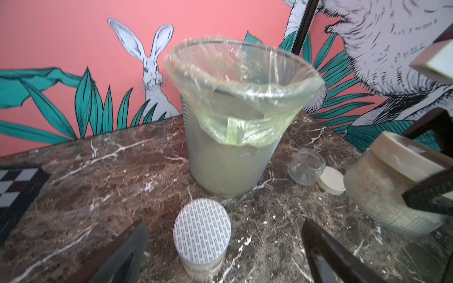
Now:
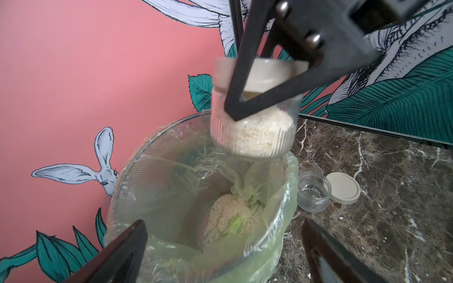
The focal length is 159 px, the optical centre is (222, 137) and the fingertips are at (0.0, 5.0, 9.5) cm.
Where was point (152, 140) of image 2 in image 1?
[209, 40]
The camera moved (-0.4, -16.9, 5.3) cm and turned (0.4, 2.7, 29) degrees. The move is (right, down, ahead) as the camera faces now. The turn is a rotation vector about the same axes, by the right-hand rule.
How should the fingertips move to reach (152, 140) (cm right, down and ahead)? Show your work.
Match in image 1: (209, 40)
Lens distortion: small, but non-square pixels can throw off triangulation
Estimated depth ≈ 31.3 cm
Right of the camera = (x - centre x) * depth / focal length = (152 - 222) * 31.3 / 159 = -13.8 cm
Down from the camera = (y - centre y) * depth / focal length = (140 - 137) * 31.3 / 159 = 0.6 cm
From the fingertips = (right, down, depth) - fingertips = (-13.8, 0.6, 31.3) - (0.0, 5.0, 9.5) = (-13.8, -4.4, 21.8) cm
Would the fingertips close on that exact spot? no
